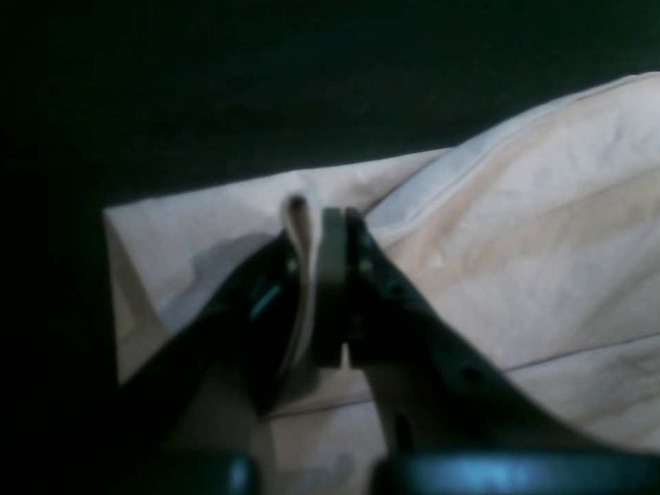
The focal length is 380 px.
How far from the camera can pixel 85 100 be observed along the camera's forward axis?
124 millimetres

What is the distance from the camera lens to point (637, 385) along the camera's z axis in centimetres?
20.7

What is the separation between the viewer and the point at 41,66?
120 mm

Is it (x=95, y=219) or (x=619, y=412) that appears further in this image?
(x=619, y=412)

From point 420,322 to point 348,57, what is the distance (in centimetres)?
12.4

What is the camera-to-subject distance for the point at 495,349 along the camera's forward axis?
0.174m

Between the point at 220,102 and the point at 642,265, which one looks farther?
the point at 642,265

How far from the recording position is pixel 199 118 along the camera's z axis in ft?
0.446

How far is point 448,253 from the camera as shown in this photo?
6.34 inches

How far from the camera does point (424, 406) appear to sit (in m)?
0.067

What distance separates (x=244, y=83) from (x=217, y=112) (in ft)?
0.051

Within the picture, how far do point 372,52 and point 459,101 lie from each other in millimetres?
46

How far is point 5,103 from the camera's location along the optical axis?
0.117m

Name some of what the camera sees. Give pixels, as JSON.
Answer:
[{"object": "T-shirt", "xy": [564, 239]}]

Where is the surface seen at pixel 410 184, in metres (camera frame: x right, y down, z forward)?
(0.033, -0.026, 0.157)

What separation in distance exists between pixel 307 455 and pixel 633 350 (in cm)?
18.6

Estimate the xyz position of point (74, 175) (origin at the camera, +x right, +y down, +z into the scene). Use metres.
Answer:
(-0.085, -0.024, 0.123)
